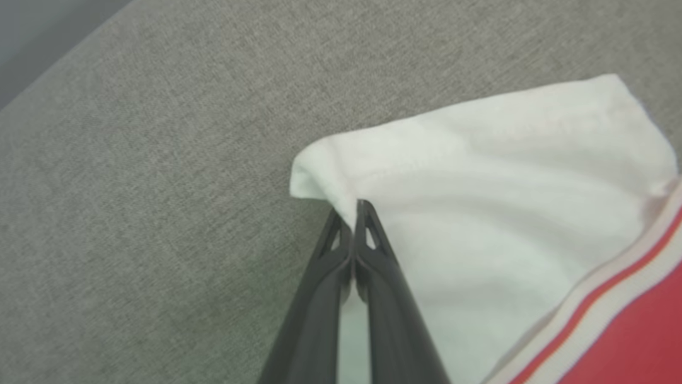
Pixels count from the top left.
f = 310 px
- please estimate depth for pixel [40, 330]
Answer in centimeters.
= 10.5
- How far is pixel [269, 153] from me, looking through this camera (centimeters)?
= 11.0
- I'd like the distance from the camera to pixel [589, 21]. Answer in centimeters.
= 10.5
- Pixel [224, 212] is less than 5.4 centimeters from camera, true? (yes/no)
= No
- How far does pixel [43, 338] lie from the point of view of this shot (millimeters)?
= 105
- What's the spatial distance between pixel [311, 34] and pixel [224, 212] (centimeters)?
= 7.2
